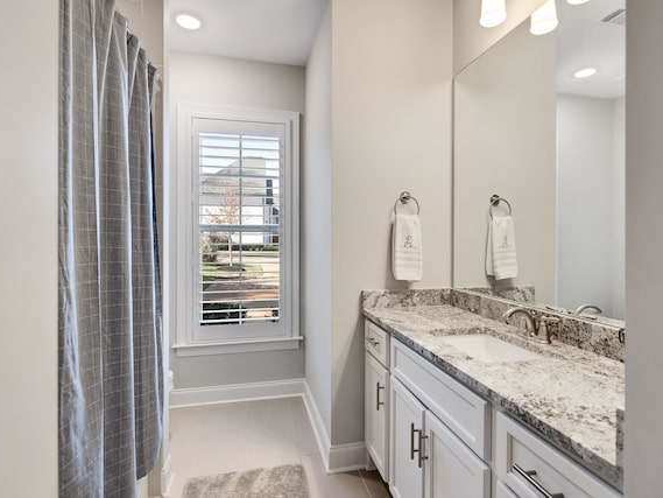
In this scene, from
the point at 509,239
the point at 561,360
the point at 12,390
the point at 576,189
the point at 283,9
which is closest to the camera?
the point at 12,390

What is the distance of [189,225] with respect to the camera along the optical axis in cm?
276

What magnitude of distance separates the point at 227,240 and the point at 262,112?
1.07 meters

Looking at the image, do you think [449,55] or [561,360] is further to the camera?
[449,55]

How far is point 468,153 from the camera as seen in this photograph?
6.58ft

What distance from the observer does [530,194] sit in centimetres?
165

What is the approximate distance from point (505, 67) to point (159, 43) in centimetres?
169

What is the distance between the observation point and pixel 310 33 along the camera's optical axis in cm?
247

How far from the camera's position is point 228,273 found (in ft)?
9.22

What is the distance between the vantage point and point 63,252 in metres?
0.86

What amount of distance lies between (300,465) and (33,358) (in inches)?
73.6

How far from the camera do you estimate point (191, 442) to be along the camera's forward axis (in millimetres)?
2272

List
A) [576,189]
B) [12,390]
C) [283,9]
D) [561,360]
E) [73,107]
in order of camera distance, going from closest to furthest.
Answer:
[12,390], [73,107], [561,360], [576,189], [283,9]

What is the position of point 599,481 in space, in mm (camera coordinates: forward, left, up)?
(647, -497, -429)

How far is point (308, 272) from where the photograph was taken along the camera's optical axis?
110 inches

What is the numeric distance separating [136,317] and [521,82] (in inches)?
77.8

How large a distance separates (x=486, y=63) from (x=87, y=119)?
71.8 inches

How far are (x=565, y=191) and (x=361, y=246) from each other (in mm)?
995

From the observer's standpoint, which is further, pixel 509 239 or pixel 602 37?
pixel 509 239

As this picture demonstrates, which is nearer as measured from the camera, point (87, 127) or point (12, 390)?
point (12, 390)

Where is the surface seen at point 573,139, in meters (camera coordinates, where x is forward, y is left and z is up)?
(1.38, -0.96, 0.43)

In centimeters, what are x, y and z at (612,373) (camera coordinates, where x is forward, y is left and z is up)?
(104, -84, -37)

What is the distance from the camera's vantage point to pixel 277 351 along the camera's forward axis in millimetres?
2944
